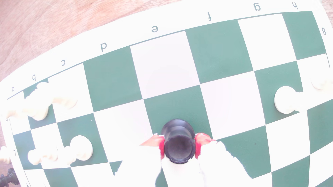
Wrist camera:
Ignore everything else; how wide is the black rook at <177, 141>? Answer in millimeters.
16 millimeters

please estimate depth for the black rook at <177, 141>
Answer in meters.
0.110 meters

